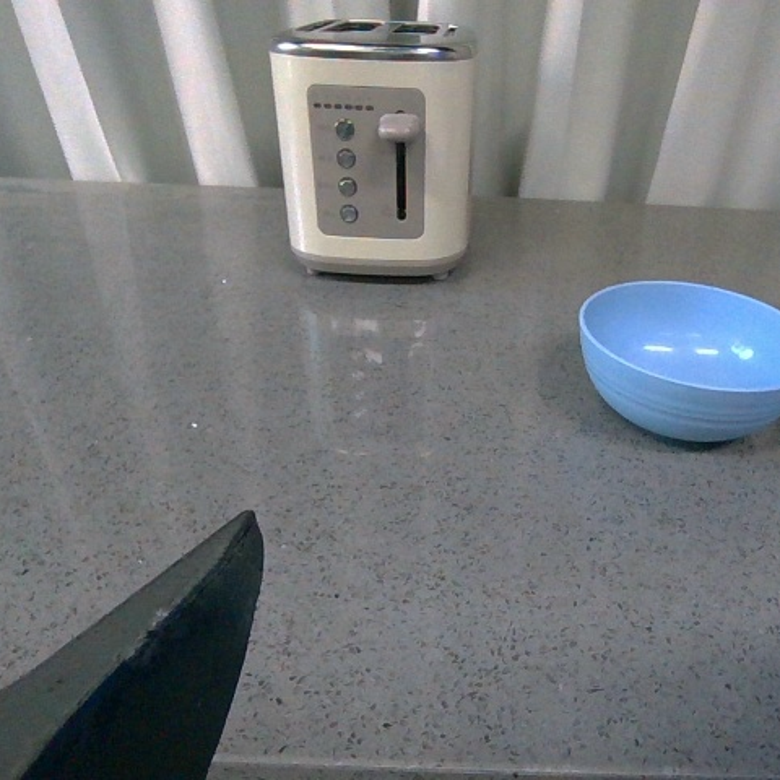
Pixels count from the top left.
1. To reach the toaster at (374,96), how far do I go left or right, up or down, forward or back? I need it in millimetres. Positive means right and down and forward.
(-74, -26, +433)
